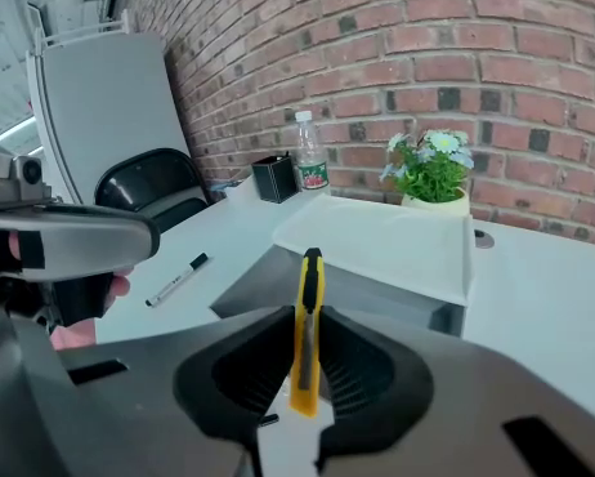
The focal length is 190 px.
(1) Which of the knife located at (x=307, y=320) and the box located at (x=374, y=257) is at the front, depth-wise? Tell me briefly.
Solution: The knife is the nearer one.
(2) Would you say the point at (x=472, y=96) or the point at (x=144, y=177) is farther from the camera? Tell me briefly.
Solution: The point at (x=144, y=177) is farther.
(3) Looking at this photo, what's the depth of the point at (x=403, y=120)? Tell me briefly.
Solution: That's 31.0 centimetres.
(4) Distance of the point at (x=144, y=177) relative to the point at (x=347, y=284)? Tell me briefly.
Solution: Looks like 79.8 centimetres.
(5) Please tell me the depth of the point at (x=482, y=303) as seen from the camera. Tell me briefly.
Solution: Close to 18.4 centimetres.
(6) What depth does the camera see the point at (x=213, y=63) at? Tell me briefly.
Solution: It's about 49.5 centimetres away.
